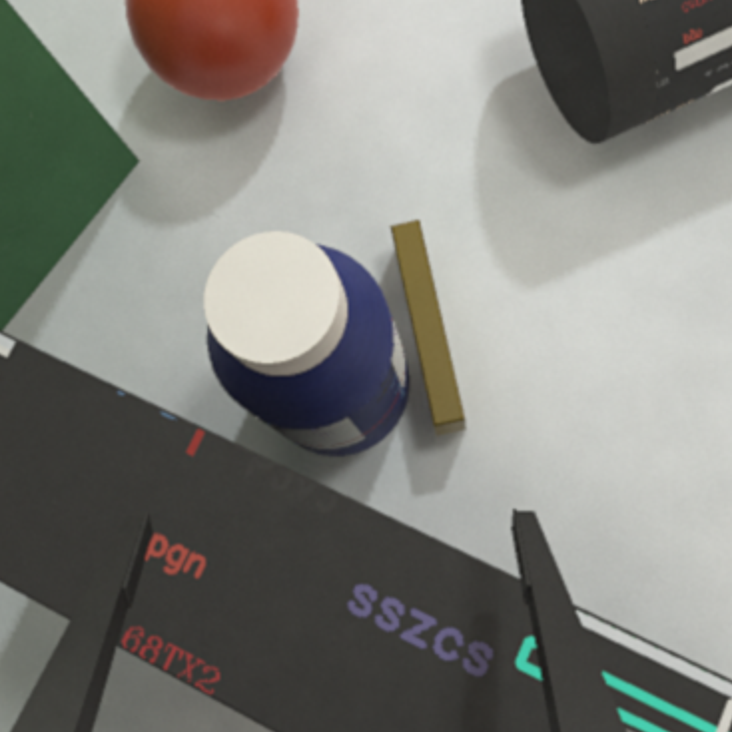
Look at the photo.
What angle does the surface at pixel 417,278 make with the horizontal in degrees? 0°
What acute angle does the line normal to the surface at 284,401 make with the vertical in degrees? 62°
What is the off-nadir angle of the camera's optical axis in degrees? 14°
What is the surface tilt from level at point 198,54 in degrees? 62°
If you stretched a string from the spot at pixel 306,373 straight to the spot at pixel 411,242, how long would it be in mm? 86 mm
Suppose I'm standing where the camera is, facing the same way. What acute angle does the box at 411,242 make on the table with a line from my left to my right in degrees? 79°
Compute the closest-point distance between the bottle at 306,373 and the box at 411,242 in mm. 4 mm
